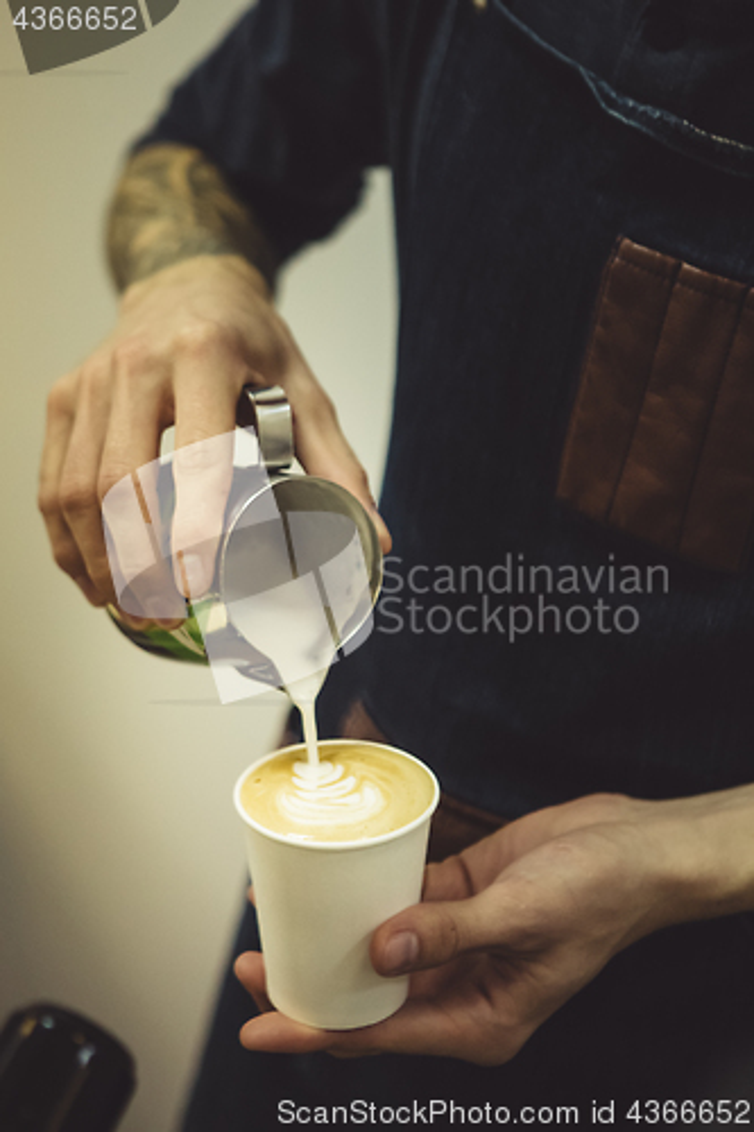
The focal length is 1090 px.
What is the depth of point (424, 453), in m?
0.57
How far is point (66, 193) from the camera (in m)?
0.61
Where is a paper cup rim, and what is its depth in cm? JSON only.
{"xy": [336, 845], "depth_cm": 40.6}
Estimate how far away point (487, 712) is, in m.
0.56
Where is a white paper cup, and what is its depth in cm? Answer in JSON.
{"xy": [331, 911], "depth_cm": 42.8}
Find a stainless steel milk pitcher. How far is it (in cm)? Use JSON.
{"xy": [268, 549], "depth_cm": 42.7}
